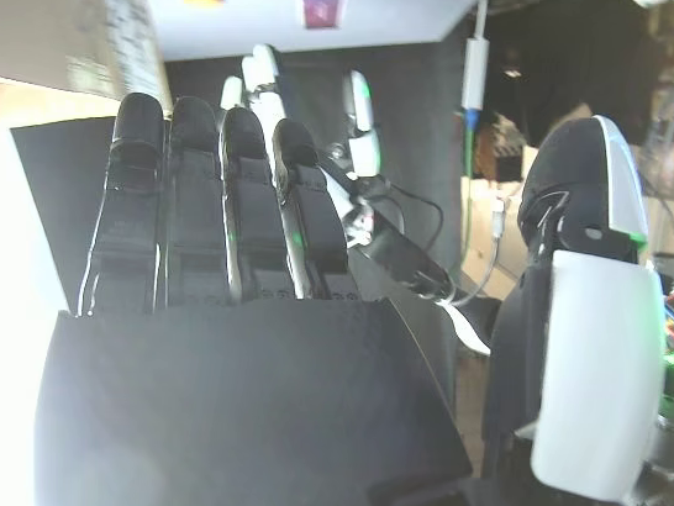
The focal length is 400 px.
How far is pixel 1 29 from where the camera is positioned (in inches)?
7.09

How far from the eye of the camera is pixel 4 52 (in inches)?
7.12

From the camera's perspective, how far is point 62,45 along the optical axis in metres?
0.23

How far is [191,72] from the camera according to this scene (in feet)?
2.39

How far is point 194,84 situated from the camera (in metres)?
0.74

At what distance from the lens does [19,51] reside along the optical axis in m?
0.19

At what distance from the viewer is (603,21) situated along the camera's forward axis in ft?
4.15

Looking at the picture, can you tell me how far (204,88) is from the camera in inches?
29.26
